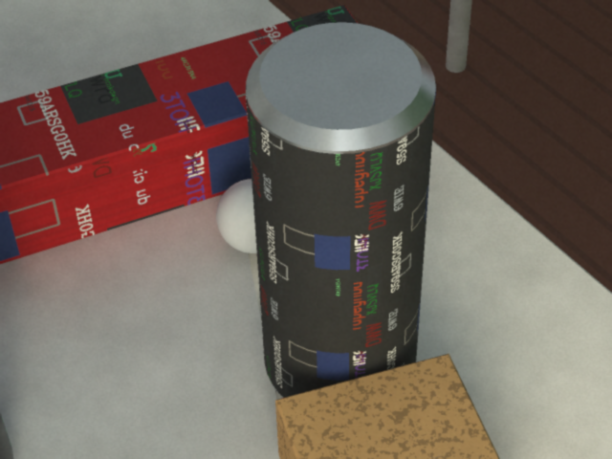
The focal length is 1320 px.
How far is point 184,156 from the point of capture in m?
0.497

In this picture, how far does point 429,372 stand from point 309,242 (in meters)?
0.070

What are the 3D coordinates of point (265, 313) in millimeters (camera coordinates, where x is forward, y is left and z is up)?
(427, 13, -27)

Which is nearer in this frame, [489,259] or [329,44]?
[329,44]

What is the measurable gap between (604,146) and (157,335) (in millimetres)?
1332

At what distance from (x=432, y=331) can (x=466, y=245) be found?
44 mm

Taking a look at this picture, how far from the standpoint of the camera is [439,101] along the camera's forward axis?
1.786 m

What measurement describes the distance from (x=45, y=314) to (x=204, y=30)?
17.0 cm

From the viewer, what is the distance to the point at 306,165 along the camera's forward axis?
357 millimetres

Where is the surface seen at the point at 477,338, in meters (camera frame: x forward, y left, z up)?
(0.472, -0.061, -0.039)

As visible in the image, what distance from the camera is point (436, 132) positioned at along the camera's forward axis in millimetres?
1746

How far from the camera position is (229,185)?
0.517 metres

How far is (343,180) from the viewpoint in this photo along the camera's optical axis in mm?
358

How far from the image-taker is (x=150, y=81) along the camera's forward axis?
19.99 inches

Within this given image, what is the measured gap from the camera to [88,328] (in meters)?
0.477

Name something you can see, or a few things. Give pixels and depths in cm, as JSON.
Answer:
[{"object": "can", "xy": [339, 201], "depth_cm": 36.4}]

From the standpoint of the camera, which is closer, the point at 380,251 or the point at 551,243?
the point at 380,251

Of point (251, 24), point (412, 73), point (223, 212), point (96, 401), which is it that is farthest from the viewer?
point (251, 24)
